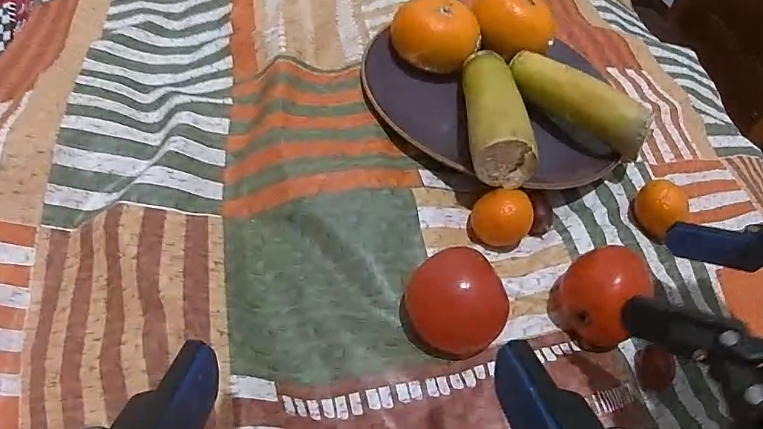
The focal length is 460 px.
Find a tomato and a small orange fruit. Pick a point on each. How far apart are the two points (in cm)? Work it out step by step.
Tomato: pixel (458, 303), depth ≈ 18.2 cm
Small orange fruit: pixel (433, 32), depth ≈ 28.2 cm
Gap across the image ≈ 16.2 cm
Depth gap = 28.2 − 18.2 = 10.0 cm
Distance = √(gap across the image² + depth gap²) = √(16.2² + 10.0²) = 19.0 cm
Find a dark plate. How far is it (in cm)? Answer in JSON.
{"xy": [421, 105], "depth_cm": 28.7}
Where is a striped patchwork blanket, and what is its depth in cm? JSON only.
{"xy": [173, 162], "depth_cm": 24.6}
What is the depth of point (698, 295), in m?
0.222
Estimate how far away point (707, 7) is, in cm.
144.2
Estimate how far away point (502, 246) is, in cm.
23.4
